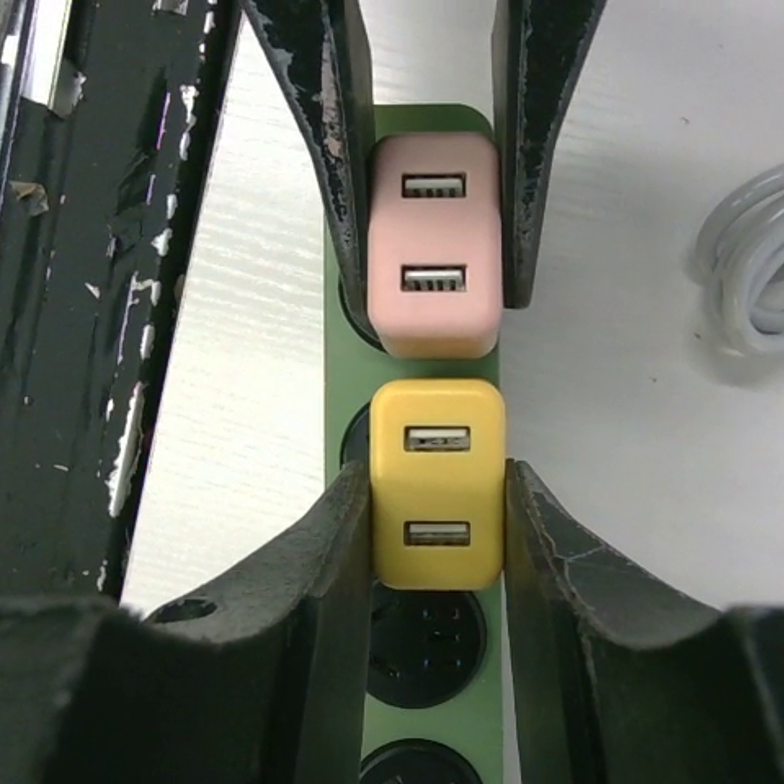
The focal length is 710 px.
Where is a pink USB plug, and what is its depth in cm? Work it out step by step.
Pixel: (436, 213)
Opposite edges: (435, 133), (435, 358)
Size in pixels = 358 - 133 = 225 px
True size ≈ 4.3 cm
Distance = focal length * true size / size in pixels = 710 * 4.3 / 225 = 13.6 cm
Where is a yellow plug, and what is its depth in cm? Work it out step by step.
Pixel: (436, 420)
Opposite edges: (437, 379), (437, 588)
Size in pixels = 588 - 379 = 209 px
True size ≈ 3.9 cm
Distance = focal length * true size / size in pixels = 710 * 3.9 / 209 = 13.2 cm
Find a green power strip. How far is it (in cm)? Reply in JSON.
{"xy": [461, 722], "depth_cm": 19.1}
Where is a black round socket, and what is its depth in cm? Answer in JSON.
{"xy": [427, 649], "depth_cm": 18.3}
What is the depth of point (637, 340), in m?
0.235
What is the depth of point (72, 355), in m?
0.240
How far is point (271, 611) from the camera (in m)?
0.072
